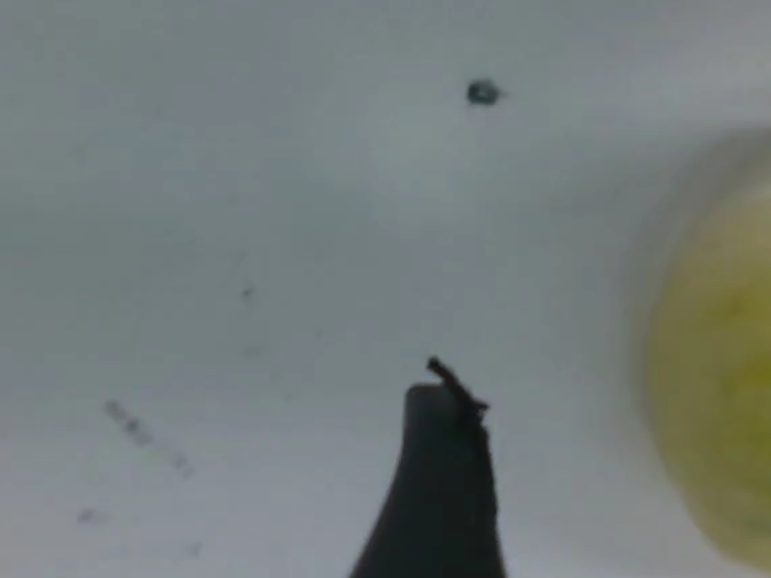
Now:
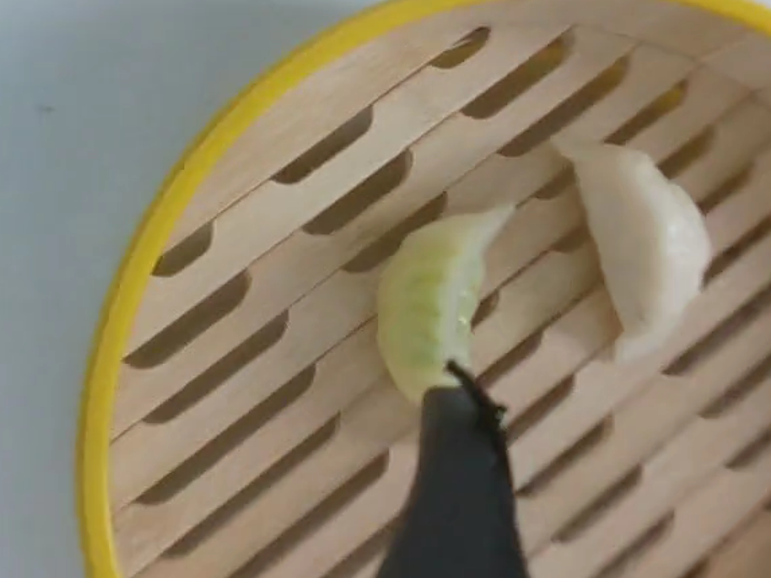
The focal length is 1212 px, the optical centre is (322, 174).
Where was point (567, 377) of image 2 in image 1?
out of view
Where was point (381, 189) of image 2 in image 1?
out of view
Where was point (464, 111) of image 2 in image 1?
out of view
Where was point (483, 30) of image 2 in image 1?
out of view
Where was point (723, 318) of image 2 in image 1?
out of view
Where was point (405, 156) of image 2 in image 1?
out of view
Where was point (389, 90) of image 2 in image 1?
out of view
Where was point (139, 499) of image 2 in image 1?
out of view
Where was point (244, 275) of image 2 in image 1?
out of view
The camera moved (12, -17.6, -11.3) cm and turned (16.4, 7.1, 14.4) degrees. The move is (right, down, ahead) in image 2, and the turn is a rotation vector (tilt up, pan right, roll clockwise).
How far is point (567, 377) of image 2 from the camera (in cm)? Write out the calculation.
In image 1: out of view, so can't triangulate
Estimated depth ≈ 29.9 cm
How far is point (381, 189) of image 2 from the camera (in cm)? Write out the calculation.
In image 1: out of view, so can't triangulate
Estimated depth ≈ 30.0 cm
